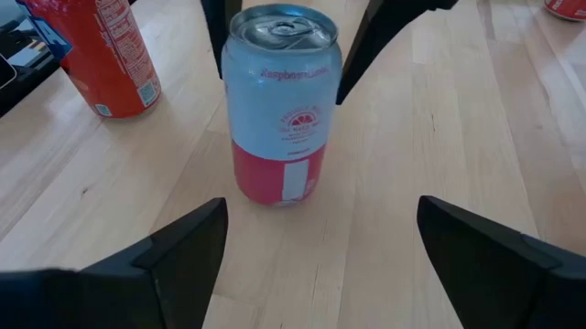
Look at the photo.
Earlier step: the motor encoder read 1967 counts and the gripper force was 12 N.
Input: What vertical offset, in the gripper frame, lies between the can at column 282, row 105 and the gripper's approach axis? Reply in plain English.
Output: Target offset 3.2 cm up.
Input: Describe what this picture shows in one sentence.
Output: A light blue and pink drink can stands on a wooden surface between black gripper fingers, with red cans near the edges of the view.
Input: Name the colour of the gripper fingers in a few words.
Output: Black
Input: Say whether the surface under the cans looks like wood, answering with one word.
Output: Yes
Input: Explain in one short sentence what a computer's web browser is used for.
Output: A web browser is used to find and view pages on the internet.
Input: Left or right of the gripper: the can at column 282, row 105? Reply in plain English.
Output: Hmm, left.
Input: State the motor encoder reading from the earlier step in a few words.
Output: 1967 counts
